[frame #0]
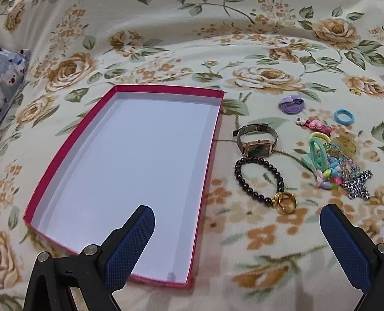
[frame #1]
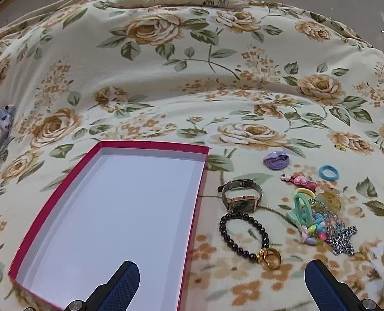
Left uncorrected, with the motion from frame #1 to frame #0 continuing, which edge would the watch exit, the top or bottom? Top.
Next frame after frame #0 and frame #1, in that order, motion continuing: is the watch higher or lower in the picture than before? Lower.
